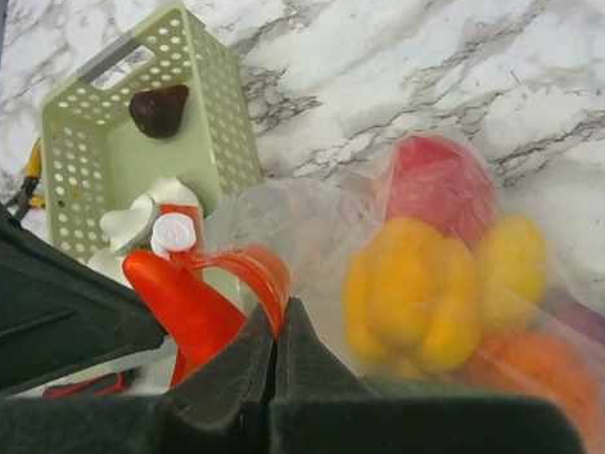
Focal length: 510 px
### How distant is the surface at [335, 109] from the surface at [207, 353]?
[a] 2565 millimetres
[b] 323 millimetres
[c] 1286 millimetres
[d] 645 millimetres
[b] 323 millimetres

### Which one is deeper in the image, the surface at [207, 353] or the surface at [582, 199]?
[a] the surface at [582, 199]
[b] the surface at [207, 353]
[a] the surface at [582, 199]

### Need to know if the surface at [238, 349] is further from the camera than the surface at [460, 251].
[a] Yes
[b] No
[b] No

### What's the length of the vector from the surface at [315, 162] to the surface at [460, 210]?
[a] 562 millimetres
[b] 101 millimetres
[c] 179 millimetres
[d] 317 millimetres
[c] 179 millimetres

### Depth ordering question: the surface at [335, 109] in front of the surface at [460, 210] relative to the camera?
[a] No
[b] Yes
[a] No

